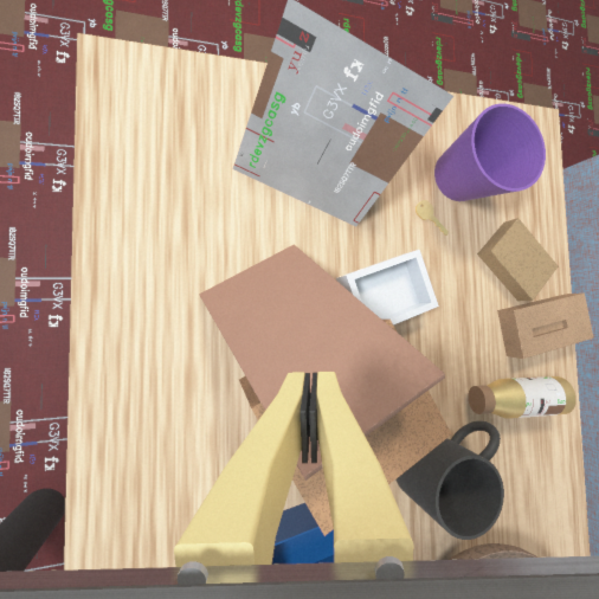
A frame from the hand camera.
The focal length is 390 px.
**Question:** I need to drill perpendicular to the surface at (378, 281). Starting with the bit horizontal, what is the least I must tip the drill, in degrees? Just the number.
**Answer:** 90

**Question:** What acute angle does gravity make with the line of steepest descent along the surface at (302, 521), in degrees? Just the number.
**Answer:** 0

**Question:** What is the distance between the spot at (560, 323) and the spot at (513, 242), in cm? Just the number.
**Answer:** 11.8

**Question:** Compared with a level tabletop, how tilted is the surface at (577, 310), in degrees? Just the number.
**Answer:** 0

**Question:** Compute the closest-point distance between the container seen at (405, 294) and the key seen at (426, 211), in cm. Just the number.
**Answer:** 4.7

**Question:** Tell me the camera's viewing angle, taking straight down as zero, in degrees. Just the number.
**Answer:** 13

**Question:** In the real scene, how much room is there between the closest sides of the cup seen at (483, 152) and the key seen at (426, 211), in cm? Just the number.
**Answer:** 2.2

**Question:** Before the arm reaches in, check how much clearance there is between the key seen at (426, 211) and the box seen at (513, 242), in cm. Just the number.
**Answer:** 4.6

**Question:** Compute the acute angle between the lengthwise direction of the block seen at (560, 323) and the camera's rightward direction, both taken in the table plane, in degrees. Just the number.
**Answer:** 11

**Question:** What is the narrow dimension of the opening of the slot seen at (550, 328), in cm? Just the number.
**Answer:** 1.0

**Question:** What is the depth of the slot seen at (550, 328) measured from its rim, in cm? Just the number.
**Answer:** 0.6

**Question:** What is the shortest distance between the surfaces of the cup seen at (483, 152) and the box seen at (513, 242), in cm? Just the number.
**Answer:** 4.7

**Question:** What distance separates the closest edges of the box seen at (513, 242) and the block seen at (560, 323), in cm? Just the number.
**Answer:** 0.5

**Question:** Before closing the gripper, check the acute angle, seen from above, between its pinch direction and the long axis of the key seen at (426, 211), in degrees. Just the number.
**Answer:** 45

